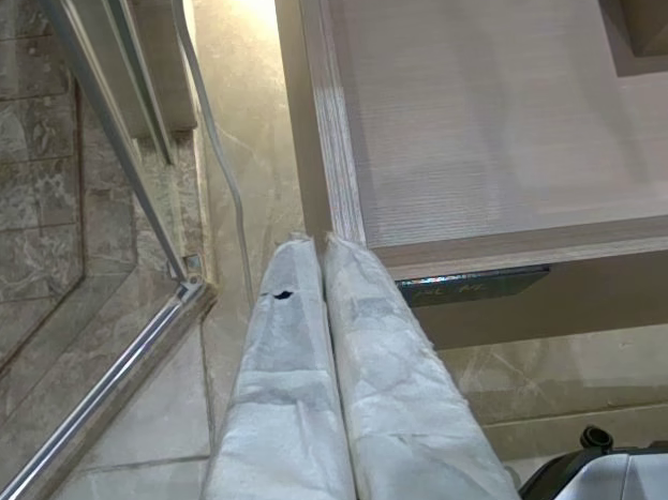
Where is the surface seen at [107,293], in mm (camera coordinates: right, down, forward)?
(-236, 47, 691)

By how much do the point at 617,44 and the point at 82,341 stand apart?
0.541 metres

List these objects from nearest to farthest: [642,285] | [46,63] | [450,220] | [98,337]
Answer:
[642,285] → [450,220] → [98,337] → [46,63]

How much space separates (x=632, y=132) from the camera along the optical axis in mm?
539

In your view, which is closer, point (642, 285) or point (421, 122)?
point (642, 285)

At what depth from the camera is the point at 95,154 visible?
751 millimetres

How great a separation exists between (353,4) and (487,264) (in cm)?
32.7

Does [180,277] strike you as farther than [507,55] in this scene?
Yes

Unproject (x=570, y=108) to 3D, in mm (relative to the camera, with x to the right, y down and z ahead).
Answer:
(172, -103, 540)

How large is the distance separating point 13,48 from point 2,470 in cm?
47.7

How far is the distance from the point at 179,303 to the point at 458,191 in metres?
0.312

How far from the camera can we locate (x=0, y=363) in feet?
2.158

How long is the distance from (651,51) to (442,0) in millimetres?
158

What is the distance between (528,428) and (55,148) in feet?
1.930

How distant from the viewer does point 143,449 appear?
2.189ft

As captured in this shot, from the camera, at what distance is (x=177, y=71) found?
64.4 centimetres

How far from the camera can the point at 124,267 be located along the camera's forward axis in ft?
2.304

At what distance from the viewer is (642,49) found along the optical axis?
54.6cm

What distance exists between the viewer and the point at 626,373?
74.8cm

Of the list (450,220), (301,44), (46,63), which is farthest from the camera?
(46,63)

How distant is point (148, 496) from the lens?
654 mm

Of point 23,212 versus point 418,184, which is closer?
point 418,184

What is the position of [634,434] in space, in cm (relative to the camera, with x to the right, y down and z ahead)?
(30.3, 19.1, 72.9)
